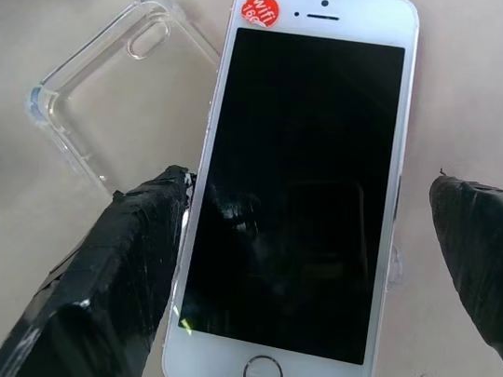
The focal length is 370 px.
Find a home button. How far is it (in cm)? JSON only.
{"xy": [262, 370], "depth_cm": 9.7}
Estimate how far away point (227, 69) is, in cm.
10.8
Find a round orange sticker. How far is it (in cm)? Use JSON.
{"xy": [260, 11], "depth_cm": 11.0}
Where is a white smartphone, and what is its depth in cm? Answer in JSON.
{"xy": [282, 272], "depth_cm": 9.9}
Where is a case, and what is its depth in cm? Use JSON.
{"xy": [119, 105], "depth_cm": 12.3}
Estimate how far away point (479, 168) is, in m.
0.110
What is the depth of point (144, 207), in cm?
7.5
